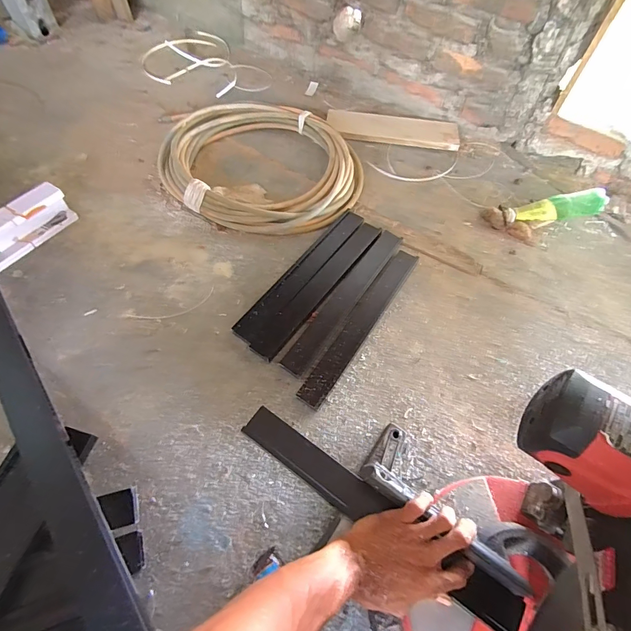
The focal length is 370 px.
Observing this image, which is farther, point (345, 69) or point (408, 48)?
point (345, 69)

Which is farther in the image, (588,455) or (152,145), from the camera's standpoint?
(152,145)

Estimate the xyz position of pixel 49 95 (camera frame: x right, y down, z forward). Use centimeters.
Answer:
(-68.6, -56.9, 95.1)

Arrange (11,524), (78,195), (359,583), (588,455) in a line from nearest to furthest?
(588,455)
(359,583)
(11,524)
(78,195)

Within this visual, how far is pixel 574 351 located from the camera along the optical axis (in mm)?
691

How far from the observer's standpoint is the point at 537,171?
3.090 feet

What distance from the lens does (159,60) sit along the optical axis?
106.5 cm

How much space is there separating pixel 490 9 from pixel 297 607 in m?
1.115

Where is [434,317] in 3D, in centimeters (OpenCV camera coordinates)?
(23.1, 0.3, 71.5)

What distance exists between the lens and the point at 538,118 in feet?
3.050

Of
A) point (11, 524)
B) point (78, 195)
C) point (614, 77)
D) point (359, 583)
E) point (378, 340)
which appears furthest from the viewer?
point (614, 77)

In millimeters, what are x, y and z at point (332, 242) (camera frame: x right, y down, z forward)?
(36, -153, 770)

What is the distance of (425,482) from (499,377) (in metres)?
0.238

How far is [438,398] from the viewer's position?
2.056ft

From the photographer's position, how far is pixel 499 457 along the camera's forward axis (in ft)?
1.932

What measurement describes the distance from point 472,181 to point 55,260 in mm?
934

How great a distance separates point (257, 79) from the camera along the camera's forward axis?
107.5 cm

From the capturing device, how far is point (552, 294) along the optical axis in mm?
758

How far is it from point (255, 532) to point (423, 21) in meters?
1.137

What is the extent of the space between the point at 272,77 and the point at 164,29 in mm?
390

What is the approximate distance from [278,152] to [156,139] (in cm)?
30.3

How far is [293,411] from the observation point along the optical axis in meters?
0.600

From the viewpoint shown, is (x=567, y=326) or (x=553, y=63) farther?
(x=553, y=63)
